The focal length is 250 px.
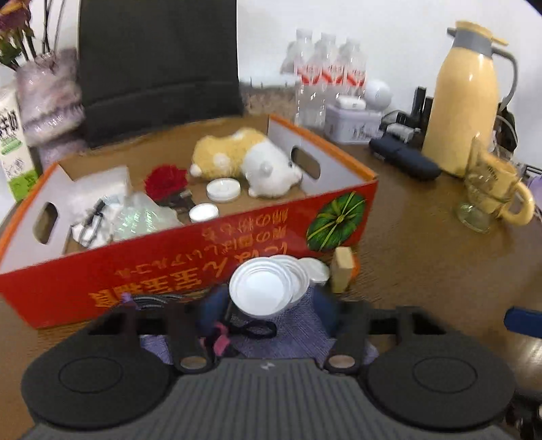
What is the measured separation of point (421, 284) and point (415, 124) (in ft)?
1.865

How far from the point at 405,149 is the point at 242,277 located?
382 mm

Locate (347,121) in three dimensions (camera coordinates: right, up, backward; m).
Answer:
(0.149, 0.200, -0.436)

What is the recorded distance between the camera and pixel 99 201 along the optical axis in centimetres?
21.9

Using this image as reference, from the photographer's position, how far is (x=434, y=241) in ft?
0.777

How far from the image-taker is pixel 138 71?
0.937 ft

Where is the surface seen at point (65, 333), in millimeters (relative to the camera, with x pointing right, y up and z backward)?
(-165, -87, -141)

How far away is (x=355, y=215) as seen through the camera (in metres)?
0.202

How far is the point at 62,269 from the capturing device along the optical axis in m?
0.117

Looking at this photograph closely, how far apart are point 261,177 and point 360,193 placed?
120 mm

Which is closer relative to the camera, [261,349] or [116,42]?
[261,349]

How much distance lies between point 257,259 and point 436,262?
18.5 cm

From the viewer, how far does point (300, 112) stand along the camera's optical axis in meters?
0.478

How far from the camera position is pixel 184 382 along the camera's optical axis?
0.050 metres

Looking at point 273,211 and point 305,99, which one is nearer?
point 273,211

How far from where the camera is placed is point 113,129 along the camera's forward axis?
1.053 ft

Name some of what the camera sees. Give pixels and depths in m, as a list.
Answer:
- plush toy (247, 162): 0.289 m
- red cardboard box (190, 250): 0.154 m
- red flower (166, 181): 0.275 m
- wooden block (342, 271): 0.175 m

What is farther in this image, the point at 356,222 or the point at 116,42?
the point at 116,42
